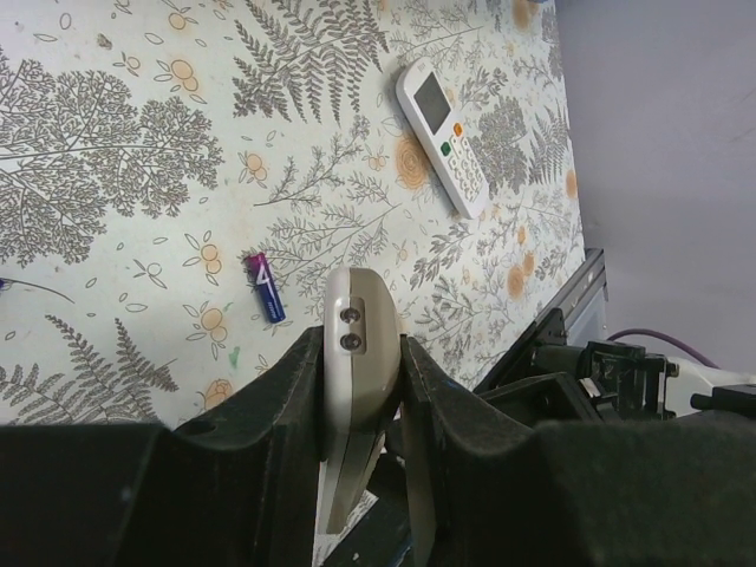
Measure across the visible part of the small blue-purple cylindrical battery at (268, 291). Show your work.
Actual span ≈ 4.3 cm
Opposite edges: (254, 256), (280, 321)
Span in pixels = √((280 - 254)² + (321 - 256)²) = 70 px
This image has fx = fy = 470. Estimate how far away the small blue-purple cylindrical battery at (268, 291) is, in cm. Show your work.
Distance from the camera = focal length × actual span / span in pixels = 470 × 4.3 / 70 = 28.9 cm
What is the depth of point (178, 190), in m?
0.240
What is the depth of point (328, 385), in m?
0.116
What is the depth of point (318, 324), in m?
0.314
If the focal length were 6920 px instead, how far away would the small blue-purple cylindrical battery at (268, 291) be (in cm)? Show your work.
Distance from the camera = focal length × actual span / span in pixels = 6920 × 4.3 / 70 = 425.1 cm
